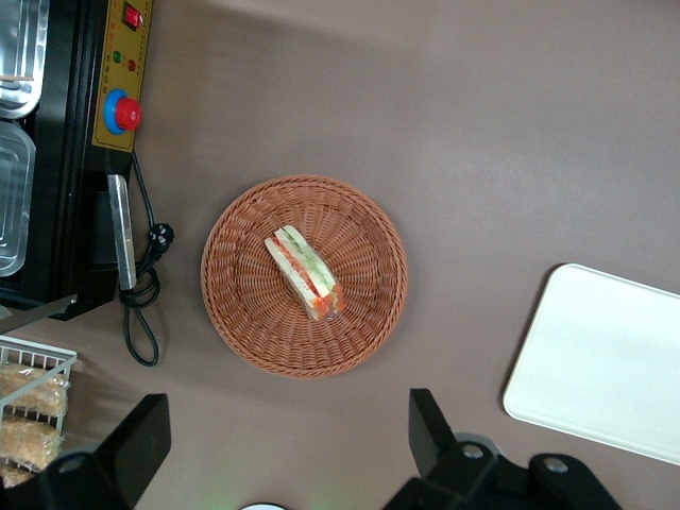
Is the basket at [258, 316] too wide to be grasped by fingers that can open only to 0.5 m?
No.
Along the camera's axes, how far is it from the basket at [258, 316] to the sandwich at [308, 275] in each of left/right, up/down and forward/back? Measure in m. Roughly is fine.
Right by 0.08 m, up by 0.07 m, back by 0.08 m.
